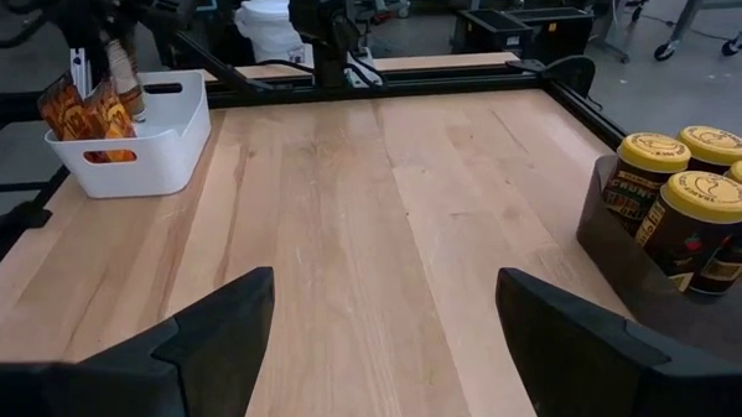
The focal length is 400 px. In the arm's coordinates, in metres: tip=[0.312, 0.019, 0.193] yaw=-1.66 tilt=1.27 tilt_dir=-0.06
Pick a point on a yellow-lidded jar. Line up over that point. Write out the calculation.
Yellow-lidded jar: pixel (652, 155)
Where the gripper would land: below the picture
Error right in the picture ≈ 0.225 m
Error up in the picture ≈ 0.206 m
Picture right, in the arm's axes = (cos(yaw), sin(yaw)) = (cos(-1.66), sin(-1.66)) = (-0.089, -0.996)
Picture up, in the arm's axes = (-sin(yaw), cos(yaw)) = (0.996, -0.089)
Move = error right × picture right + error up × picture up = 0.225 × (-0.089, -0.996) + 0.206 × (0.996, -0.089) = (0.185, -0.242) m
Goal = tip + move = (0.312, 0.019) + (0.185, -0.242) = (0.497, -0.223) m
Distance to move = √(0.185² + (-0.242)²) = 0.305 m
Lined up before moving (within 0.02 m)? 0.305 ≥ 0.02, so no
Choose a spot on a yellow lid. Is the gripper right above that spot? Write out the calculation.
Yellow lid: pixel (701, 193)
Where the gripper would land: below the picture
Error right in the picture ≈ 0.229 m
Error up in the picture ≈ 0.154 m
Picture right, in the arm's axes = (cos(yaw), sin(yaw)) = (cos(-1.66), sin(-1.66)) = (-0.089, -0.996)
Picture up, in the arm's axes = (-sin(yaw), cos(yaw)) = (0.996, -0.089)
Move = error right × picture right + error up × picture up = 0.229 × (-0.089, -0.996) + 0.154 × (0.996, -0.089) = (0.133, -0.242) m
Goal = tip + move = (0.312, 0.019) + (0.133, -0.242) = (0.445, -0.223) m
Distance to move = √(0.133² + (-0.242)²) = 0.276 m
Lined up (within 0.02 m)? 0.276 ≥ 0.02, so no
